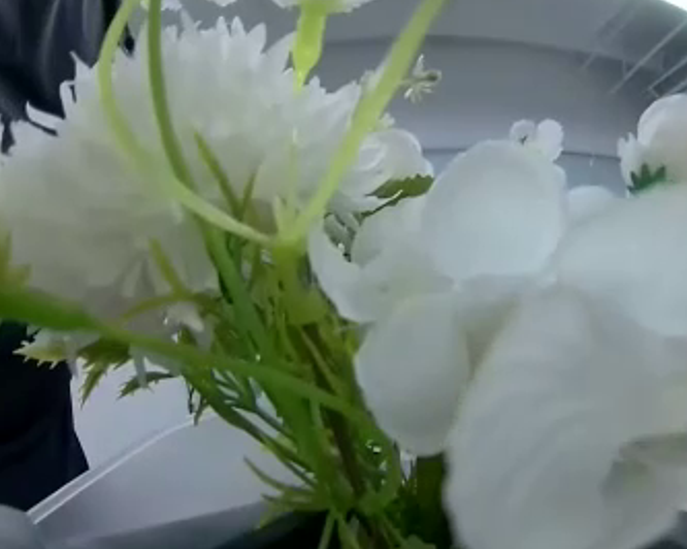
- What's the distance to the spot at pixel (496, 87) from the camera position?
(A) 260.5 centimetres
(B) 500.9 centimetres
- A
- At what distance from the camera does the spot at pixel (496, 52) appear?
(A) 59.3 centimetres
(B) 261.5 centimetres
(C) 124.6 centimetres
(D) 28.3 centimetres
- B
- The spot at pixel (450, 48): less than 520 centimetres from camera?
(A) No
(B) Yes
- B
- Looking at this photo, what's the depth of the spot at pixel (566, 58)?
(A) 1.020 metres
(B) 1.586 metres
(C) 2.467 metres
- C
